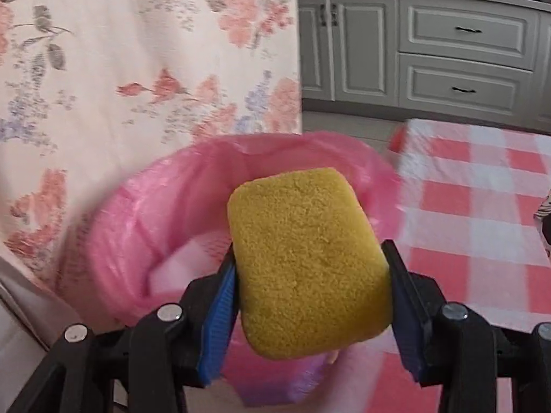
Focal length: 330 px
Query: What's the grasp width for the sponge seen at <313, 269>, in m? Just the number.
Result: 0.047
